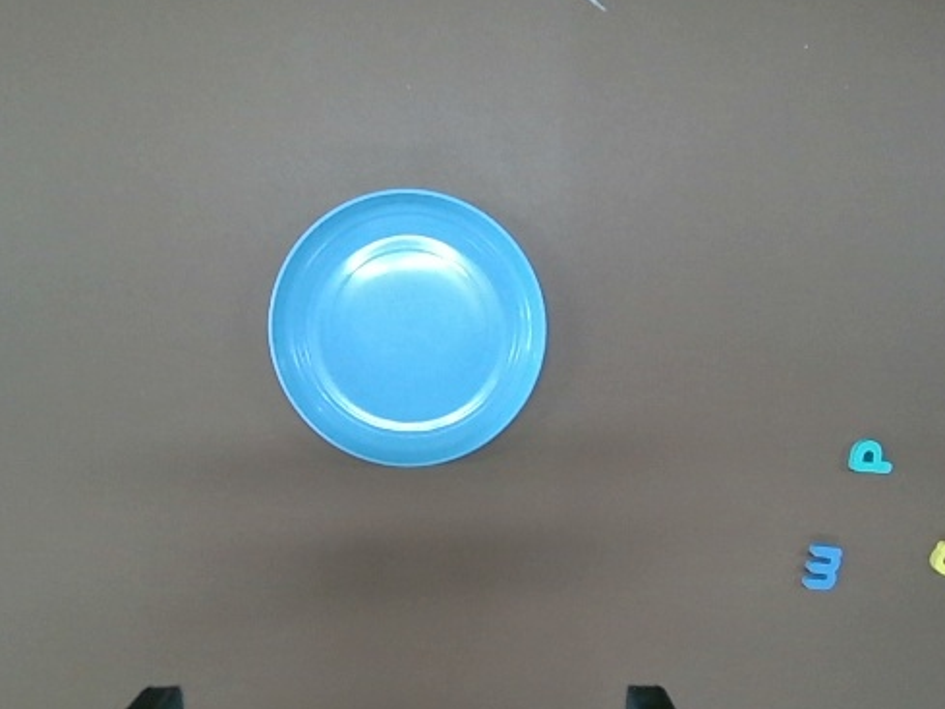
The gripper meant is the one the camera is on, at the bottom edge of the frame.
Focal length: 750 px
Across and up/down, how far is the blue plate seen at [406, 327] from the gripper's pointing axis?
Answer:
2.5 cm left; 9.6 cm up.
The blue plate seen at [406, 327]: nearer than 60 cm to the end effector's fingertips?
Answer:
Yes.
